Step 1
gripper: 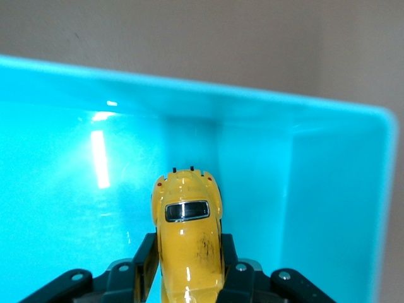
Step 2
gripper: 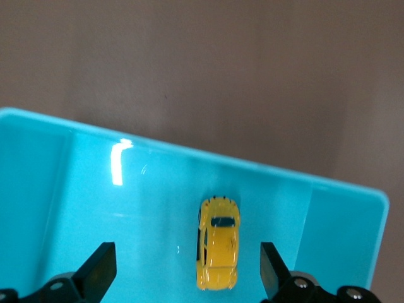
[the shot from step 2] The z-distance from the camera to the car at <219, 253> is 24.4 centimeters.
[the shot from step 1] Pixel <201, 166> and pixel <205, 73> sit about 8.2 centimeters from each other.
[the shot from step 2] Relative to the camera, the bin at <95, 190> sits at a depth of 26.3 centimeters.
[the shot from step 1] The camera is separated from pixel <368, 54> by 24.8 centimeters.
